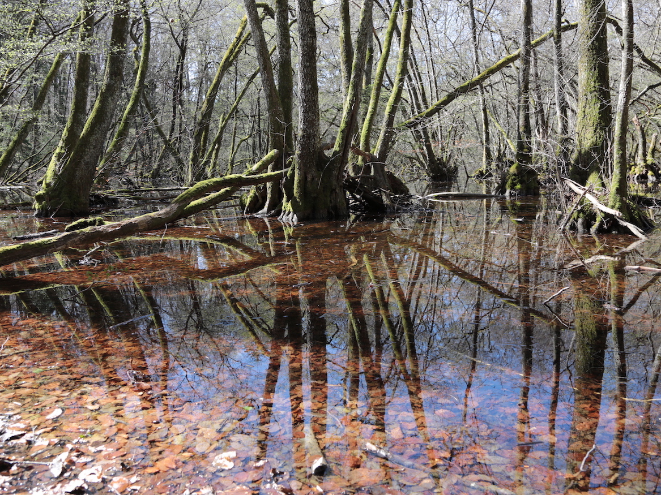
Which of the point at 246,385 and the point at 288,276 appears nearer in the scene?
the point at 246,385

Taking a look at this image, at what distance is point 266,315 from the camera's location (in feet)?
16.1

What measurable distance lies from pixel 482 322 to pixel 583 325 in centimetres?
79

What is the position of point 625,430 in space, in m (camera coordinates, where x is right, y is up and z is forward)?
(1.54, -0.96, 2.83)

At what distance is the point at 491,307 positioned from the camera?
5.06 m

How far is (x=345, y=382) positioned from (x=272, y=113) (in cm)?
999

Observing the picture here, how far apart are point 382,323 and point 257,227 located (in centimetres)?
687

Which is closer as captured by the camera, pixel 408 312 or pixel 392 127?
pixel 408 312

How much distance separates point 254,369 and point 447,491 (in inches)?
67.1

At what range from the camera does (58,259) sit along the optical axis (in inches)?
309

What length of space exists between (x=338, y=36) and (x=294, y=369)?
20.8 m

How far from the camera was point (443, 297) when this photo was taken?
553 cm

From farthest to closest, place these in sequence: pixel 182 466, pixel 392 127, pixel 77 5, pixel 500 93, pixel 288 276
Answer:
pixel 500 93
pixel 392 127
pixel 77 5
pixel 288 276
pixel 182 466

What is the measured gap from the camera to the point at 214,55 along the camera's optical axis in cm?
2494

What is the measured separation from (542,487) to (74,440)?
7.50 feet

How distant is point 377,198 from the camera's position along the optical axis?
13.2 m

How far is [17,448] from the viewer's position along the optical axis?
2614 millimetres

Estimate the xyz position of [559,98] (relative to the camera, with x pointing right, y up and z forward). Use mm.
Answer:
(6666, 4354, 15722)

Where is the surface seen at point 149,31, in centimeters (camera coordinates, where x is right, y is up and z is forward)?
(-514, 612, 1492)

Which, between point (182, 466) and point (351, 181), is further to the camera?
point (351, 181)

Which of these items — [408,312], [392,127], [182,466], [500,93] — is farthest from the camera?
[500,93]

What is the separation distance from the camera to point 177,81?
2077 centimetres

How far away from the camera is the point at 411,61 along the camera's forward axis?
2233 cm
